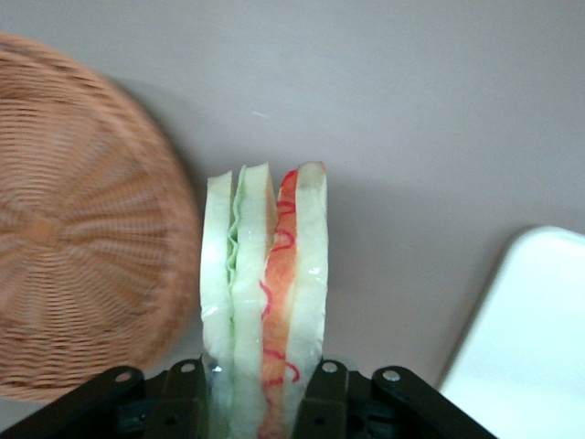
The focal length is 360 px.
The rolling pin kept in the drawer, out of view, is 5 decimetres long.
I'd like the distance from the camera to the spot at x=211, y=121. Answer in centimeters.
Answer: The camera sees the spot at x=211, y=121 at a depth of 29.5 centimetres.
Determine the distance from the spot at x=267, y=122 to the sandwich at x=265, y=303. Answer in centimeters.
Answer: Between the spot at x=267, y=122 and the sandwich at x=265, y=303, the distance is 21.4 centimetres.
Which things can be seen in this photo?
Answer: A round woven wicker item, a wrapped sandwich, a white object with rounded corners and black gripper jaws.
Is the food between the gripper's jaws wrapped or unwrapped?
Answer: Wrapped in clear plastic
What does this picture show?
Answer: A robot's black gripper is at a sandwich in clear wrapping, on a plain grey surface between a woven wicker piece and a white object.
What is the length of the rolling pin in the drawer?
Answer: 5 decimetres
